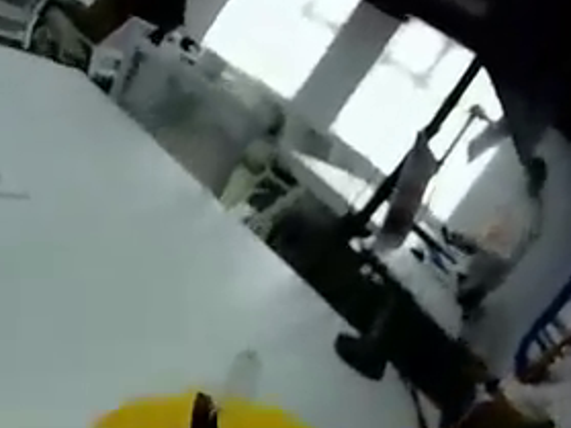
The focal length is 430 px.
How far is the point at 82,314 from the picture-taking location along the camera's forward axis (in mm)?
355

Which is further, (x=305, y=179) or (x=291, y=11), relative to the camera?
(x=291, y=11)

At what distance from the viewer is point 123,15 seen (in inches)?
106.53

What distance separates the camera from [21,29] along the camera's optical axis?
222.2cm

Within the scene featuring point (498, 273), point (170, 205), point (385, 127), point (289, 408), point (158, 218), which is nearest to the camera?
point (289, 408)

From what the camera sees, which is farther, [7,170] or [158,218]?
[158,218]

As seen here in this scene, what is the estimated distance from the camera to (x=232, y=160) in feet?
3.38

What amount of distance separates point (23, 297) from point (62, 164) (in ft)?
0.96

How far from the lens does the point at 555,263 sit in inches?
146.63

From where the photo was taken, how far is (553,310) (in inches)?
134.47

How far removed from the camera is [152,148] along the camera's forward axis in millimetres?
872

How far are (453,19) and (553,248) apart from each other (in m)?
2.50

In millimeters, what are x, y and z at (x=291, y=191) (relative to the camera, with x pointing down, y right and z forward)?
(-116, 33, 2268)

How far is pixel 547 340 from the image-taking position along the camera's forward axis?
3.06m

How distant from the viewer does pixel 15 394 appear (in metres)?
0.24

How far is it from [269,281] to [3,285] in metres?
0.44

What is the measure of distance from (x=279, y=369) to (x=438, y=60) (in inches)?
183.76

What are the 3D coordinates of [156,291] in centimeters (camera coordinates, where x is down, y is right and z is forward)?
(8.9, -14.2, 46.6)

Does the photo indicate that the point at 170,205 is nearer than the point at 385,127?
Yes

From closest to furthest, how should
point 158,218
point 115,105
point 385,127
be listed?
point 158,218
point 115,105
point 385,127

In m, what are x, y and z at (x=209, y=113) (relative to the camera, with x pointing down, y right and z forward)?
(-0.243, -0.181, 1.024)

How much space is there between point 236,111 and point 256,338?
2.095 ft

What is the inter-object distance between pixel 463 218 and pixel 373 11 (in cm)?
253.8
